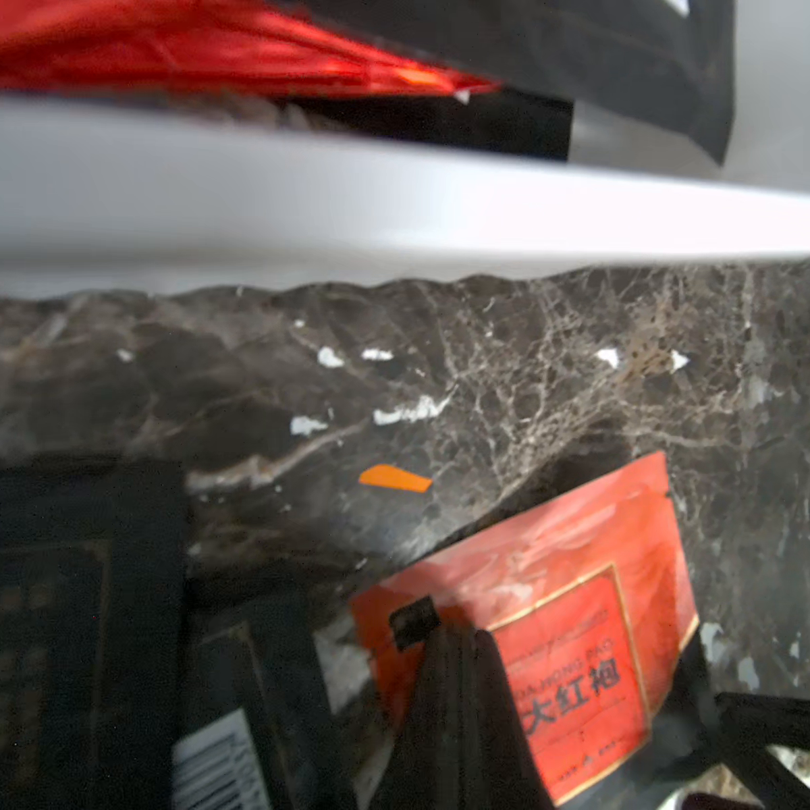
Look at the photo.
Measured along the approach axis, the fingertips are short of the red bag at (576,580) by 2 centimeters.
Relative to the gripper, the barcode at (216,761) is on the left.
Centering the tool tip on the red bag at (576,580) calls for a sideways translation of 3 centimeters right.
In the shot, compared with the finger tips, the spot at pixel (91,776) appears lower.
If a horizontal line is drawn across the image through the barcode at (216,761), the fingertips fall above it.
